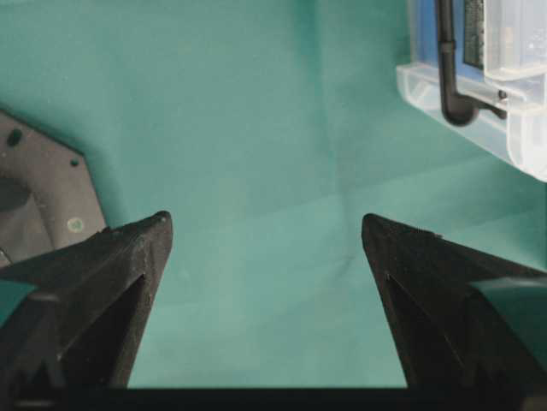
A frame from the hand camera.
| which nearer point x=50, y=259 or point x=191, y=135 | Point x=50, y=259 |
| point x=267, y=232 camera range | 17.5 inches |
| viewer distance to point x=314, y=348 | 19.8 inches |
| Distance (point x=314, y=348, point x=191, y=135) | 9.2 inches |
